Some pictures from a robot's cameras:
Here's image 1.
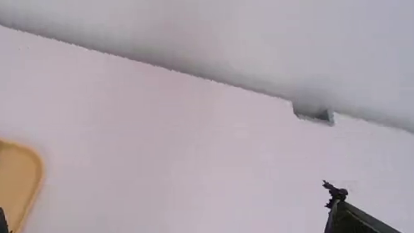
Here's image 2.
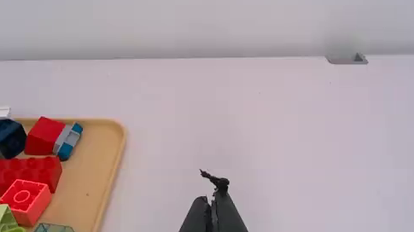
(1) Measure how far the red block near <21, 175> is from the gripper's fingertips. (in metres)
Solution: 0.289
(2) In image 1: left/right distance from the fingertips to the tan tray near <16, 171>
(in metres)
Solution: left 0.154
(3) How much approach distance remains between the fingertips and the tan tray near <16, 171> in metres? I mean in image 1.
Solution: 0.199
